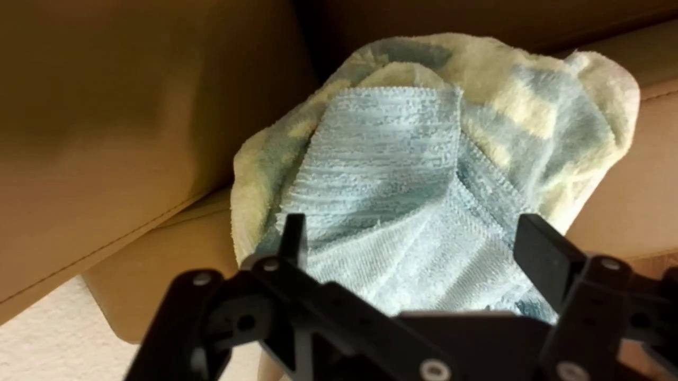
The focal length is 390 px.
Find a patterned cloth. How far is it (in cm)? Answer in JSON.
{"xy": [488, 141], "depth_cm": 19.9}
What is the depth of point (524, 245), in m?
0.16
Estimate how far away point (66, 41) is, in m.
0.18
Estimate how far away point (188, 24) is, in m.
0.24
